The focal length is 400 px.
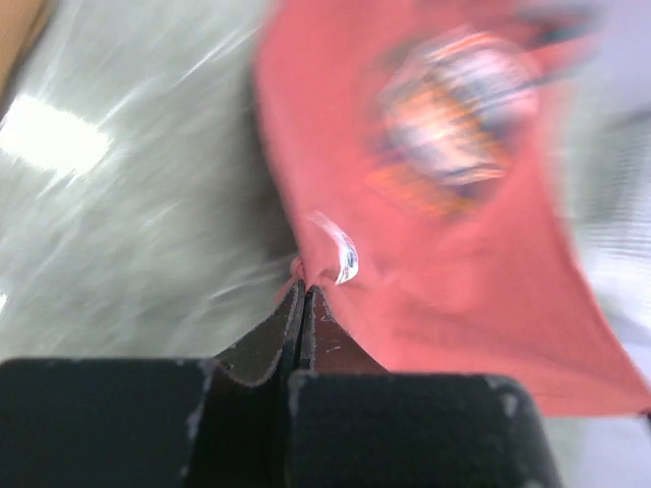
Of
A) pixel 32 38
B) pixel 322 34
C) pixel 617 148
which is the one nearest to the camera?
pixel 32 38

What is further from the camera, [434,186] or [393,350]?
[434,186]

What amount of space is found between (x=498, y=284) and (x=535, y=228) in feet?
0.267

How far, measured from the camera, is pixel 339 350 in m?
0.086

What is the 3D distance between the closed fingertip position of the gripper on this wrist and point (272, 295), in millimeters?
210

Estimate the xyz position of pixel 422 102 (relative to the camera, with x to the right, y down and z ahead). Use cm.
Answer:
(10.1, -14.9, 40.8)

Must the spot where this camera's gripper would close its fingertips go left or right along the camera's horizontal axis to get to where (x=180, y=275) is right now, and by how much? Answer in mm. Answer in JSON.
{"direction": "left", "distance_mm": 105}

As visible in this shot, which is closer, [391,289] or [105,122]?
[105,122]

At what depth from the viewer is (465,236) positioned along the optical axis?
44.7cm

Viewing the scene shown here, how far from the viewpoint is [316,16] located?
0.344 metres

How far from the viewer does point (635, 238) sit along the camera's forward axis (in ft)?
1.852

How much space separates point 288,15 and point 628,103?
607 millimetres

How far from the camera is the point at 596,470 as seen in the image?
0.715 m

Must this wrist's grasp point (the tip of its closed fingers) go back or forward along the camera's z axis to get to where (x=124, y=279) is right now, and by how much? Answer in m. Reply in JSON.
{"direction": "forward", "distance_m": 0.135}

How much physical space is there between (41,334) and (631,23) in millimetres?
717

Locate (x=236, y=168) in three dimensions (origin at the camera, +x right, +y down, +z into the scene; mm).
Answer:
(-72, -64, 327)

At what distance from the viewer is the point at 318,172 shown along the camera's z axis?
33.9cm

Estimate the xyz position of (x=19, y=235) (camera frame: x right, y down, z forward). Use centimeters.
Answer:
(-19.2, -0.7, 24.9)

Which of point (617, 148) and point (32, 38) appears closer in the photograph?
point (32, 38)

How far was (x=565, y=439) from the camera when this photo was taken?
712 mm

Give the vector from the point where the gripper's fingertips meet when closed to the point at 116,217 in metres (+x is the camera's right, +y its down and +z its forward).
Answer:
(-0.140, -0.039, 0.130)

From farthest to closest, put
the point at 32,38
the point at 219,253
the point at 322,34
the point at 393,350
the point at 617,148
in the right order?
the point at 617,148 → the point at 393,350 → the point at 322,34 → the point at 219,253 → the point at 32,38

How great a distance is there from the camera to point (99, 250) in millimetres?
274

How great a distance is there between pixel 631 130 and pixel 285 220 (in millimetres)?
626

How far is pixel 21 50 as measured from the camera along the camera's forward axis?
0.795 feet

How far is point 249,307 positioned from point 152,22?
229mm

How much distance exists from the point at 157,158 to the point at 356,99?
0.612 ft
